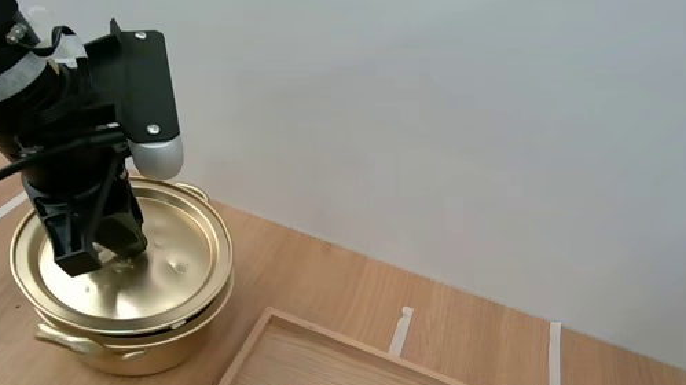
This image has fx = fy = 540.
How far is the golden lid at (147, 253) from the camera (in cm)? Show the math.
True size ~ 16.8 cm
Endpoints: (27, 297), (225, 225)
Size in the image = sqrt((225 - 27)**2 + (297 - 225)**2) = 211 px
Depth = focal length * true size / size in the image = 540 * 16.8 / 211 = 43.0 cm
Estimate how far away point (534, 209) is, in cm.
51.9
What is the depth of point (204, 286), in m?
0.438
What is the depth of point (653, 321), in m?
0.555
